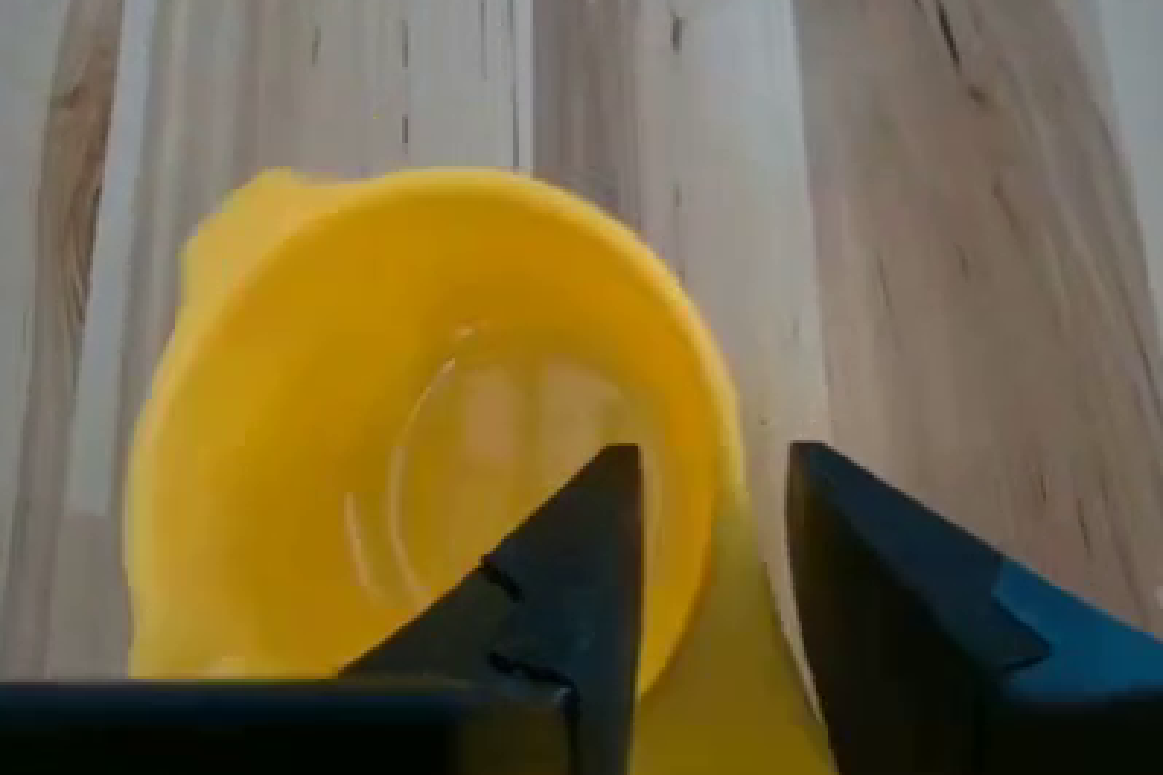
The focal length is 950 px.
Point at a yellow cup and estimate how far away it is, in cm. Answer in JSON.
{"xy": [438, 333], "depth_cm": 13.4}
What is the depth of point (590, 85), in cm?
15.8
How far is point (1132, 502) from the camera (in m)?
0.121
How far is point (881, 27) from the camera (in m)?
0.147
